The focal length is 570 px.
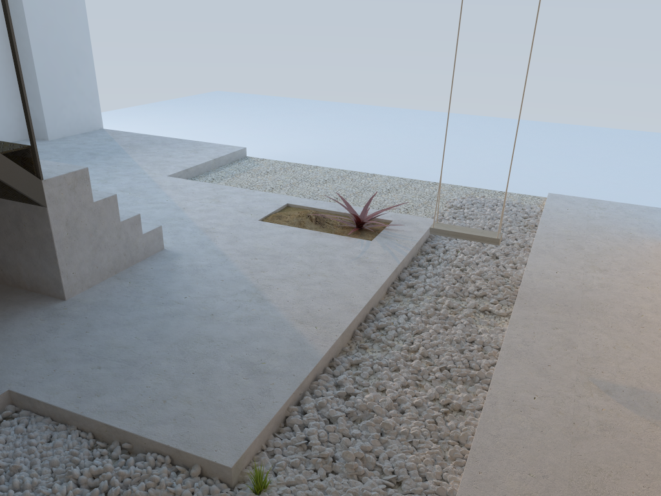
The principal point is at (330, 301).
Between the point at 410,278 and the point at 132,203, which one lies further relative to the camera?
the point at 132,203

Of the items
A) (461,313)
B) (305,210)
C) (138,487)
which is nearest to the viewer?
(138,487)

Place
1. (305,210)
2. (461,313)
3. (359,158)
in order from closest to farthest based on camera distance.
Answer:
(461,313)
(305,210)
(359,158)

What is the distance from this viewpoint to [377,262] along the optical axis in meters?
4.10

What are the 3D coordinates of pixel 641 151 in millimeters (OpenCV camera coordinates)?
(6319, -3057, 11586)

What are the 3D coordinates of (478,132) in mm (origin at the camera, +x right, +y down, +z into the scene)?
(3358, -3848, 12918)

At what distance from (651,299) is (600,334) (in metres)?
0.75

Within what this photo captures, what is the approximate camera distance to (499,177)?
937 cm

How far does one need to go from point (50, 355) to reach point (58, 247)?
72cm

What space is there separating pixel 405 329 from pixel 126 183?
360 centimetres

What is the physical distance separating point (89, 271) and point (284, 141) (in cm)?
839

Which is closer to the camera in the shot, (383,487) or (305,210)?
(383,487)

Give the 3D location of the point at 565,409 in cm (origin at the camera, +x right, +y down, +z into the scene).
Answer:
(112, 52, 272)

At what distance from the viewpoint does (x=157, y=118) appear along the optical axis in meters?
13.1

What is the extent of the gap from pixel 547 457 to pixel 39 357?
246 centimetres

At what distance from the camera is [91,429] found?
2498 mm

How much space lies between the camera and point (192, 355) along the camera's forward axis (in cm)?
293

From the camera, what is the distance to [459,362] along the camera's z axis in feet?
10.1

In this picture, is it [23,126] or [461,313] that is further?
[23,126]

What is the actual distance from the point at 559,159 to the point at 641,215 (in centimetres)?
563

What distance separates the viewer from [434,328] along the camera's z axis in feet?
11.1

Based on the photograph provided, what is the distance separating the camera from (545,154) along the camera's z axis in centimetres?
1102

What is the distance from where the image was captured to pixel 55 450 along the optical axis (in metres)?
2.38
